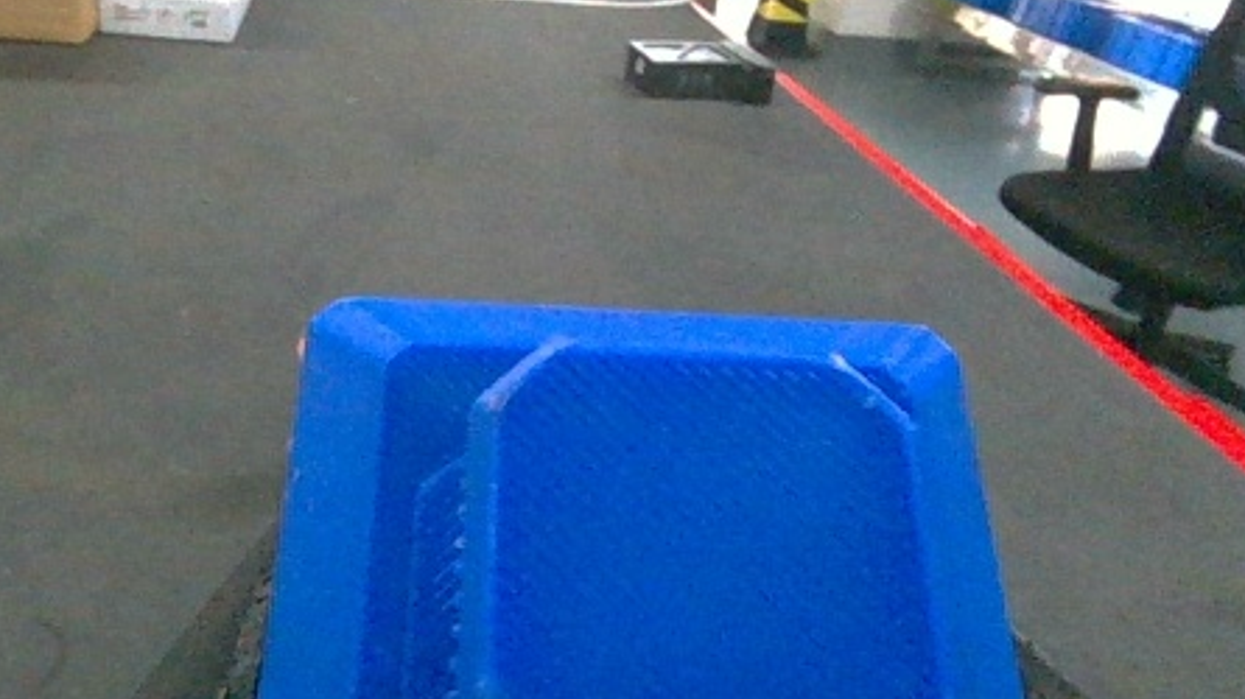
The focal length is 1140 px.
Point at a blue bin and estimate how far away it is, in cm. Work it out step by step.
Position in the image: (642, 661)
Opposite edges: (269, 623), (1005, 623)
Size in the image = 1005 - 269 = 736 px
Real size: about 4.4 cm
Depth = focal length * real size / size in the image = 1140 * 4.4 / 736 = 6.8 cm
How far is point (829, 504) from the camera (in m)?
0.069
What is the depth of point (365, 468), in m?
0.069
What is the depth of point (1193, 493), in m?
0.644
